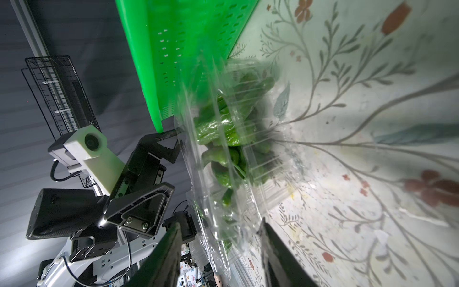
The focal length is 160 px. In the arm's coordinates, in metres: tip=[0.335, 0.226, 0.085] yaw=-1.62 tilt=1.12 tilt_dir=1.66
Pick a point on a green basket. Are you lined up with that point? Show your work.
Green basket: pixel (169, 27)
Spot straight below the gripper: (316, 184)
Offset right in the image ≈ -0.078 m
Offset up in the image ≈ 0.094 m
Image right, in the arm's axes = (cos(yaw), sin(yaw)) = (cos(-1.62), sin(-1.62)) = (-0.049, -0.999)
Image up, in the arm's axes = (-sin(yaw), cos(yaw)) = (0.999, -0.049)
Move = offset right · image right + offset up · image up = -0.078 · (-0.049, -0.999) + 0.094 · (0.999, -0.049) = (0.098, 0.073) m
New position = tip + move = (0.335, 0.226) + (0.098, 0.073) = (0.433, 0.299) m
Distance to move = √(0.098² + 0.073²) = 0.122 m
Lined up (within 0.02 m)? 0.122 ≥ 0.02, so no
